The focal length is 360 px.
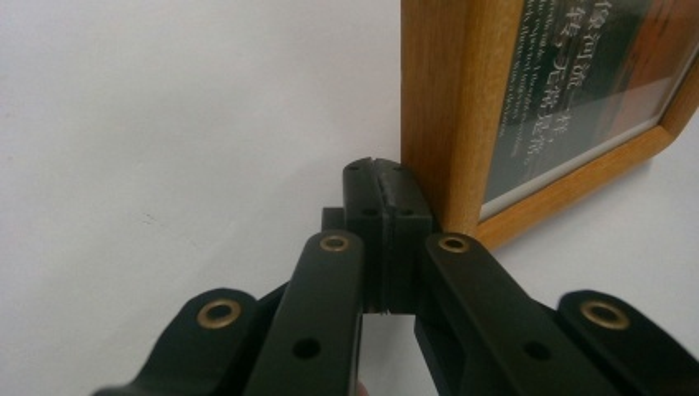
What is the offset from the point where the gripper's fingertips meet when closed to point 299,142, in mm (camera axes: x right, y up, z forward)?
(-24, 16, 27)

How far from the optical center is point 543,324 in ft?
0.18

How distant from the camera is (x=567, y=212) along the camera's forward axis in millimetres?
137

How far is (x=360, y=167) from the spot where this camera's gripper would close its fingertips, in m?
0.007

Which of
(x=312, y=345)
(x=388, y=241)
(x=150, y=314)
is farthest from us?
(x=150, y=314)

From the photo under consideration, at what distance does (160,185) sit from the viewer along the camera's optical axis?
0.394 ft

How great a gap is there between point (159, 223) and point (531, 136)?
113 millimetres

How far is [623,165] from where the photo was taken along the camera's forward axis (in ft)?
0.40

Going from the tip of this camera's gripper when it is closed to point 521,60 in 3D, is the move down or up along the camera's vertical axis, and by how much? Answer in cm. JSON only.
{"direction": "up", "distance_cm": 2.4}

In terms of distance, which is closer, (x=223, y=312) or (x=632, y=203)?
(x=223, y=312)

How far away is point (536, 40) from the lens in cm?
7.3

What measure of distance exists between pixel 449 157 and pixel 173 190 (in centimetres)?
9.1

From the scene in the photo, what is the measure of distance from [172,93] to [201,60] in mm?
20

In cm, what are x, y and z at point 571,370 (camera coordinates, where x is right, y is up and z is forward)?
(2.9, -2.3, 4.7)

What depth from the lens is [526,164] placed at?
97mm

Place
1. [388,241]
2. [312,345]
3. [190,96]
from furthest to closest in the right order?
[190,96], [388,241], [312,345]

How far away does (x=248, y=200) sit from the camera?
12.2 centimetres

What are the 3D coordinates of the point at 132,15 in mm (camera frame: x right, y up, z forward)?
(-92, 77, 150)

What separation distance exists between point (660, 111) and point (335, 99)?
11.8 cm

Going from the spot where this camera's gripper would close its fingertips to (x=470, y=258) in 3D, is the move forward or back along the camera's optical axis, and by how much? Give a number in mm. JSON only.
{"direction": "back", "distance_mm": 39}

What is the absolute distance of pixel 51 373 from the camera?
0.09 metres

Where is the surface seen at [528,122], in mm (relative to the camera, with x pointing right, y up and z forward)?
(44, 18, 87)

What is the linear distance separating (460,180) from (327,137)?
0.07 m

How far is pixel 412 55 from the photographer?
7.9 cm

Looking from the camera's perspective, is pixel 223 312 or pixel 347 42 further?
pixel 347 42

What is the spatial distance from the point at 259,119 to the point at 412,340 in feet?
0.31
